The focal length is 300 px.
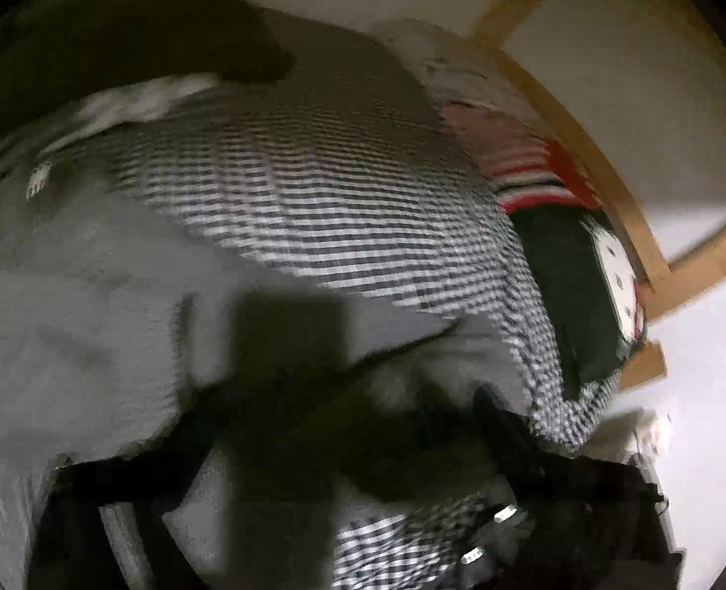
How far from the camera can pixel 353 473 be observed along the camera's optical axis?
18.1cm

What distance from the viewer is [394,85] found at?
0.533 metres

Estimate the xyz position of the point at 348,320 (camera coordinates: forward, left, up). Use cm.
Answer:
(23.7, 1.2, -2.0)

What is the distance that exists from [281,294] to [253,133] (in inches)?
7.96

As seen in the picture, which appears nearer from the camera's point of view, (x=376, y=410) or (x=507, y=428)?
(x=507, y=428)

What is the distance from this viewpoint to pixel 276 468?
0.161 metres

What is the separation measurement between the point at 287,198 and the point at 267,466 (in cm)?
22.6

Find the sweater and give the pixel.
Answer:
(85, 332)

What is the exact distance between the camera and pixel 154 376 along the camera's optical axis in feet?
0.482

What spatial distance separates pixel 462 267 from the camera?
0.346 meters

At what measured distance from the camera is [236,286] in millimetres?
202

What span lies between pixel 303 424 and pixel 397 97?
0.587 m

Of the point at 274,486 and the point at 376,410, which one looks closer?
the point at 274,486

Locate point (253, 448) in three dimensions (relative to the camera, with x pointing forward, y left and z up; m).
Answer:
(0.161, 0.067, -0.094)

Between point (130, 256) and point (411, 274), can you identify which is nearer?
point (130, 256)

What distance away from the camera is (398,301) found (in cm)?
27.3

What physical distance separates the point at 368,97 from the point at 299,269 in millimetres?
395

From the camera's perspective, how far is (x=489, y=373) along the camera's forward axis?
0.274 meters
